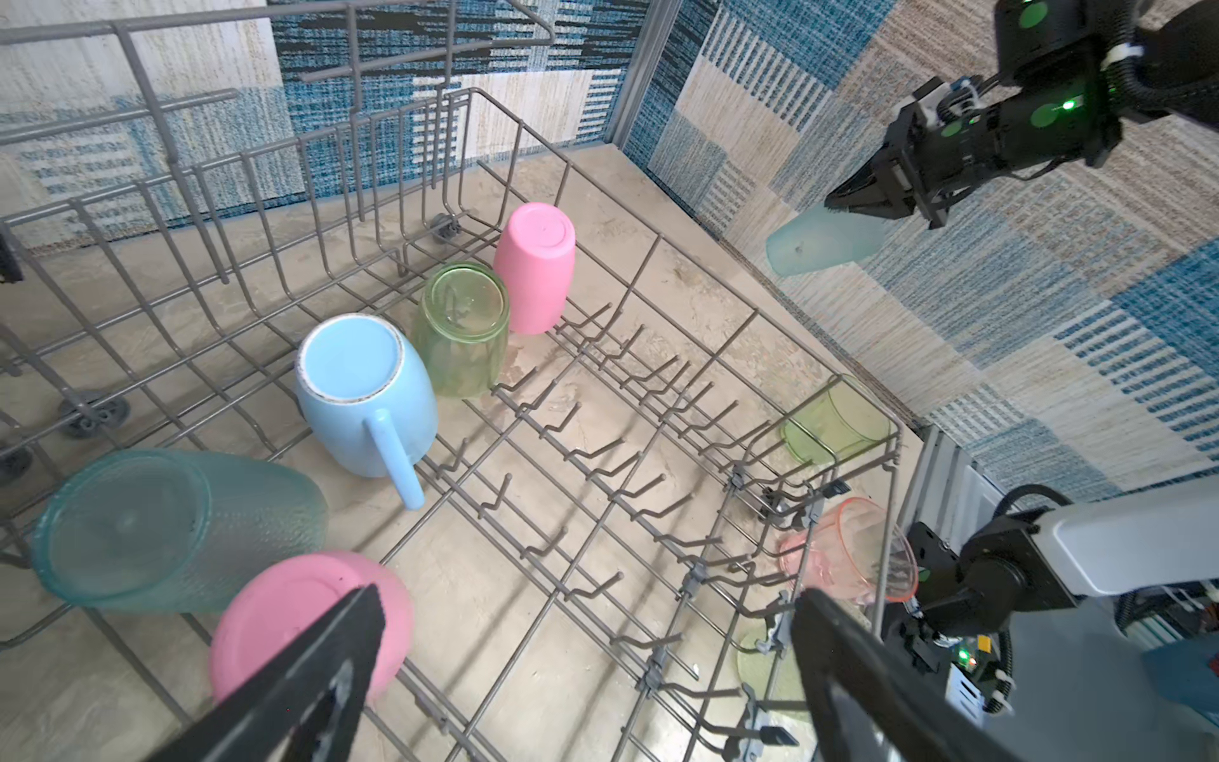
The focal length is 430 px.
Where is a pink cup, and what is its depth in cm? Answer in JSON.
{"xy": [535, 252], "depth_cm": 35.4}
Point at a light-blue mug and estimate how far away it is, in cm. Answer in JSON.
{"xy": [366, 395], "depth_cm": 24.4}
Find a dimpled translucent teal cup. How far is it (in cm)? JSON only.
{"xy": [162, 528], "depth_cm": 17.5}
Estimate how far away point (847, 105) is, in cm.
58.9
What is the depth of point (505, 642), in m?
0.325
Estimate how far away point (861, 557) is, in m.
0.373
